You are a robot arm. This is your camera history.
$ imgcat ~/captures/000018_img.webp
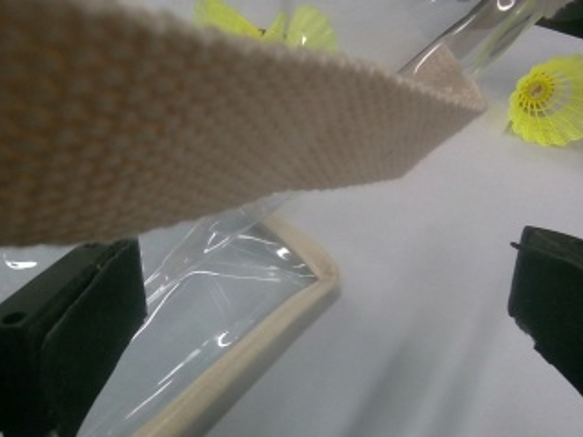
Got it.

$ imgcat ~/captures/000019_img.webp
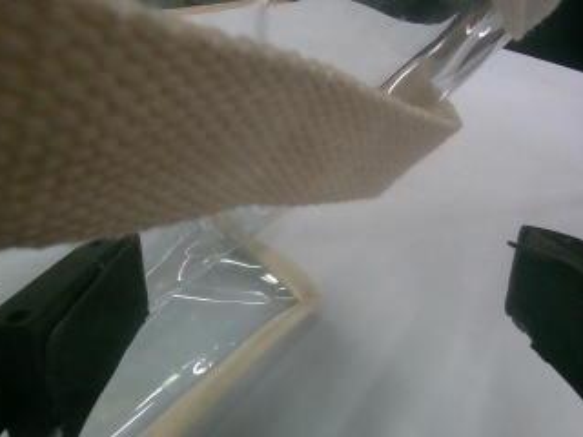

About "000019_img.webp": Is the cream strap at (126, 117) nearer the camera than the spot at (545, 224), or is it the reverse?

cream strap at (126, 117)

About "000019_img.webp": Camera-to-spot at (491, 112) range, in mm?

375

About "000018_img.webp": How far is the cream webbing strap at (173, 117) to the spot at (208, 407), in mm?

121

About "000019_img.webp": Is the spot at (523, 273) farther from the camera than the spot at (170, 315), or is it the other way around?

spot at (170, 315)

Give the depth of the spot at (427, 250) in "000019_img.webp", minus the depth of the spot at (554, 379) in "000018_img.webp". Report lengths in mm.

54

